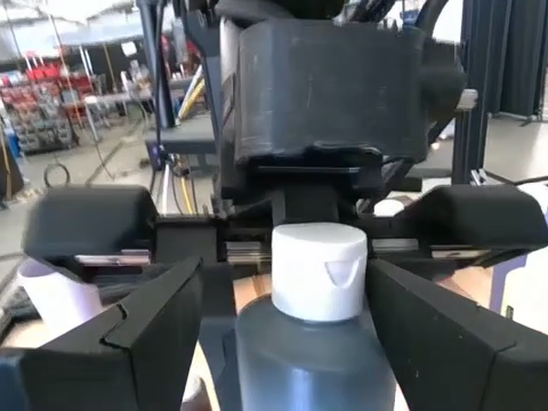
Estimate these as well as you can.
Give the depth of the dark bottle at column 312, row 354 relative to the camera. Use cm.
about 9.4 centimeters
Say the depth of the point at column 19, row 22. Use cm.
about 430.1 centimeters
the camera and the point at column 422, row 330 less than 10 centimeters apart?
yep
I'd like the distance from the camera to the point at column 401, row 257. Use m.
about 0.141 meters
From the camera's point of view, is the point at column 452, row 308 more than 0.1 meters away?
nope
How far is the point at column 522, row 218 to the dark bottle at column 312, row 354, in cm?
about 9.8 centimeters
